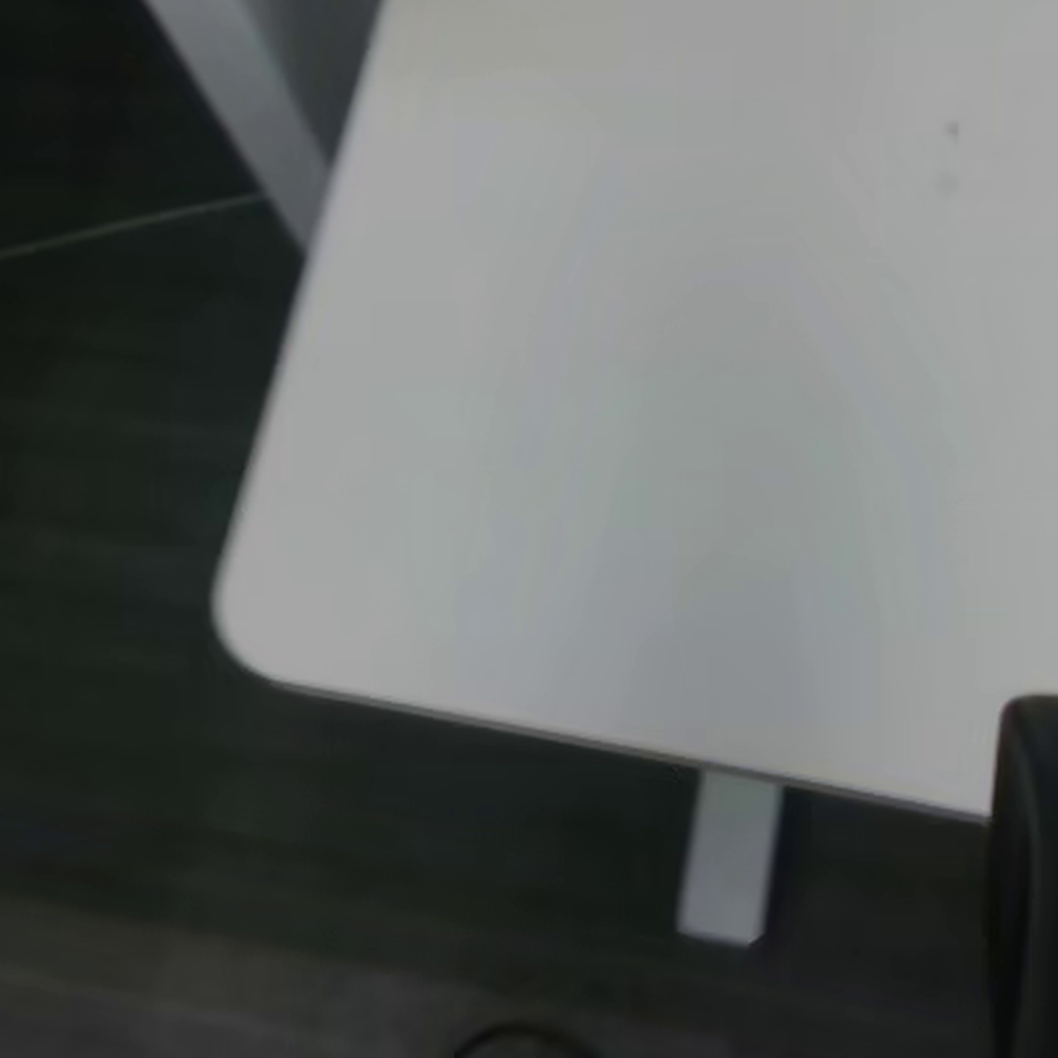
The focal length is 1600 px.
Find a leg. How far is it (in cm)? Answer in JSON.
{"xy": [733, 854], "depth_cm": 146.3}
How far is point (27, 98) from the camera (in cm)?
186.9
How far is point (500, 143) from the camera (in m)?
0.60
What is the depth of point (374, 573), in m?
0.55
